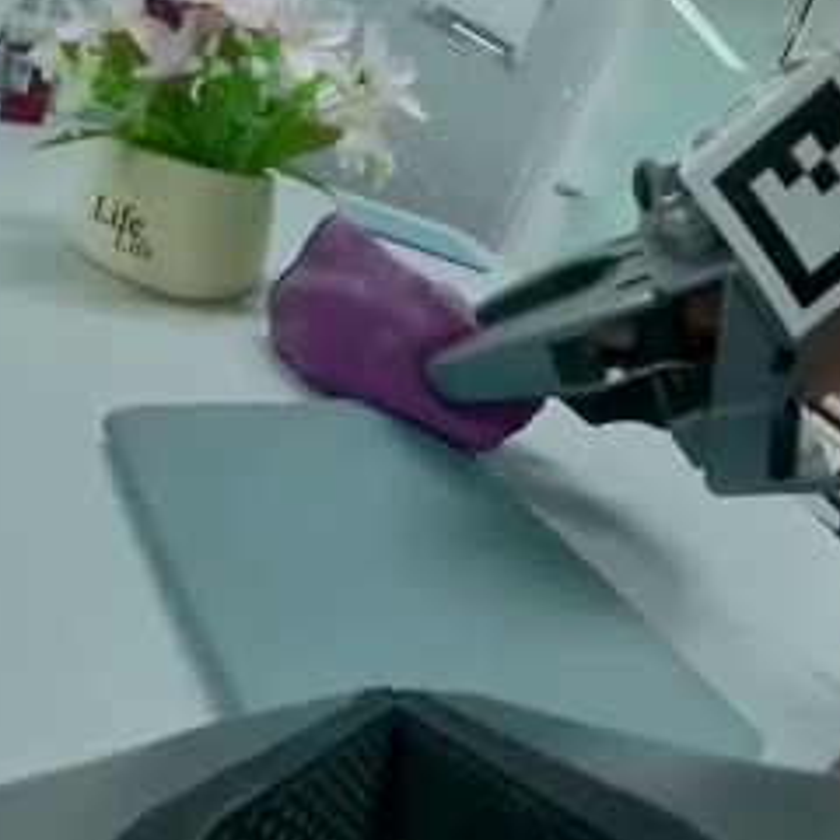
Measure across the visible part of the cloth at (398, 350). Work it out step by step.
Actual size ≈ 13.6 cm
Edges: (282, 270), (515, 432)
Size in the image = √((515 - 282)² + (432 - 270)²) = 284 px
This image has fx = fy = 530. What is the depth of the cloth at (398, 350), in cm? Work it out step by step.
Depth = focal length · actual size / size in the image = 530 · 13.6 / 284 = 25.4 cm
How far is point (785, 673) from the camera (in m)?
0.211
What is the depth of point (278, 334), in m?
0.264
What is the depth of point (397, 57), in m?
0.273
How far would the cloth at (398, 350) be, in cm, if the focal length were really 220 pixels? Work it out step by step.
Depth = focal length · actual size / size in the image = 220 · 13.6 / 284 = 10.5 cm
